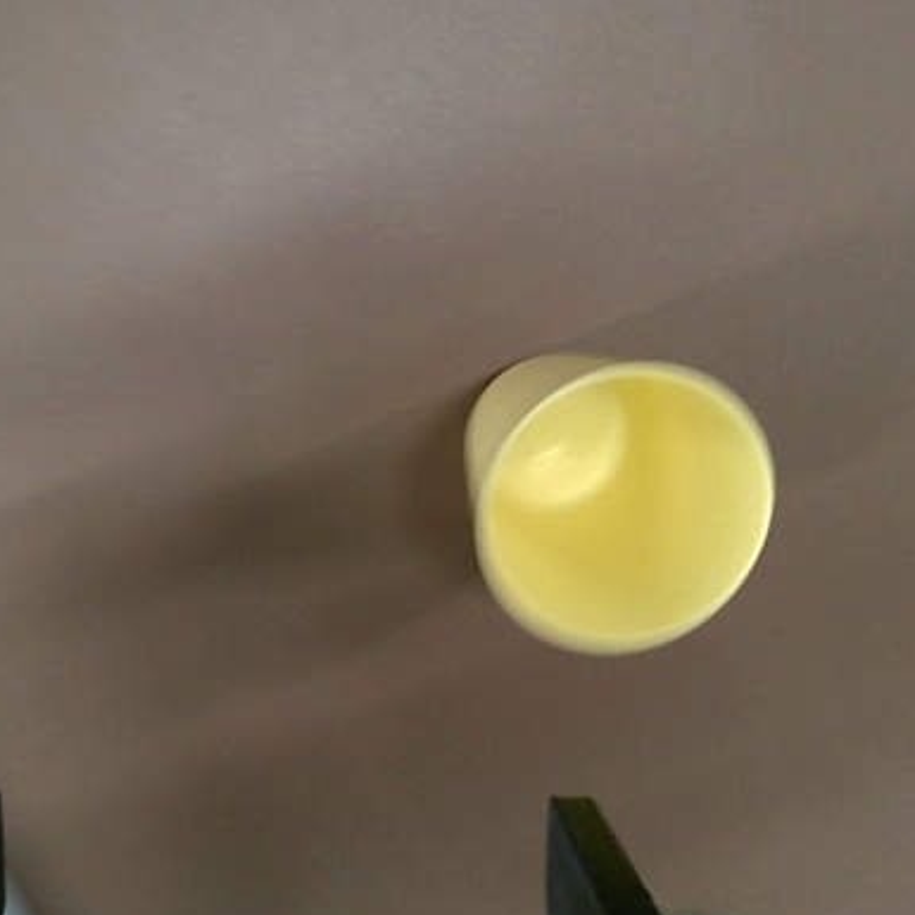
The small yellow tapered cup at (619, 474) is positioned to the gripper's right.
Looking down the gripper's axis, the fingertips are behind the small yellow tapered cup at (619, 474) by 16 centimeters.
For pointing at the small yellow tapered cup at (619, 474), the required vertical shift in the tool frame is up.
